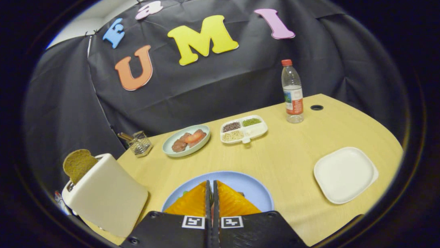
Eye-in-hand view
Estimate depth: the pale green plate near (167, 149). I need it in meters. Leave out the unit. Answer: 0.462
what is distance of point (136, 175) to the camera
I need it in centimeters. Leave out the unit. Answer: 35.9
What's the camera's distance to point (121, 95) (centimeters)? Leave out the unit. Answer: 68.6
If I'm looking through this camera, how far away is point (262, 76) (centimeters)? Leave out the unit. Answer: 65.9
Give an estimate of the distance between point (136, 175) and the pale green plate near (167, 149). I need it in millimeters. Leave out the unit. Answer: 174
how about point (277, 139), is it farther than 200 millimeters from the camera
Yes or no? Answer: Yes
